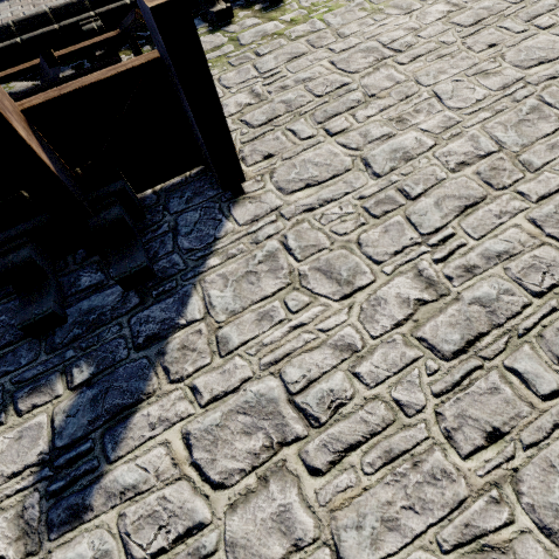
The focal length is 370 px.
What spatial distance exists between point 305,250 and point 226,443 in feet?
5.93

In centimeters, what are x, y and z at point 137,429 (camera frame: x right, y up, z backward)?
(-108, -115, -295)

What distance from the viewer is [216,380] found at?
10.0 feet

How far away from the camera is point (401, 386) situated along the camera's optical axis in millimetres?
2760

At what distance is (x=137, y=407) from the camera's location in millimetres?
3049

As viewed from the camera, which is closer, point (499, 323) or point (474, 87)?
point (499, 323)

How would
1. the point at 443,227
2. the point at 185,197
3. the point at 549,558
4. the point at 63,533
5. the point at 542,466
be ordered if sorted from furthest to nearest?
the point at 185,197 → the point at 443,227 → the point at 63,533 → the point at 542,466 → the point at 549,558

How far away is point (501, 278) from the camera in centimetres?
308

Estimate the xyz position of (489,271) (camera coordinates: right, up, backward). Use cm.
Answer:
(183, 7, -313)

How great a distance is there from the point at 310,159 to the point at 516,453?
337 centimetres

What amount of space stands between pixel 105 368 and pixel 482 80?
532 cm

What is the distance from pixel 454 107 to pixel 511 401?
11.4 ft

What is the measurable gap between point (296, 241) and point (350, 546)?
2.47 m

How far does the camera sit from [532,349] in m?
2.73

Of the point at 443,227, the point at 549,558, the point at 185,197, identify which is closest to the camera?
the point at 549,558

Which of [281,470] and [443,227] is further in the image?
[443,227]

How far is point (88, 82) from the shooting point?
3335mm

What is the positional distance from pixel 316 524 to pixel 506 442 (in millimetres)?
1392

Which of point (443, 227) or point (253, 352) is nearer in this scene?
point (253, 352)

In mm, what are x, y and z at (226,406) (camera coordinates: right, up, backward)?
(-401, -981, -2925)

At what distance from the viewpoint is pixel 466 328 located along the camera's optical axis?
9.54 ft

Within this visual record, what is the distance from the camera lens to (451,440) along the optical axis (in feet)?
8.23

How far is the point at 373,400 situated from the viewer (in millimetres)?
2745
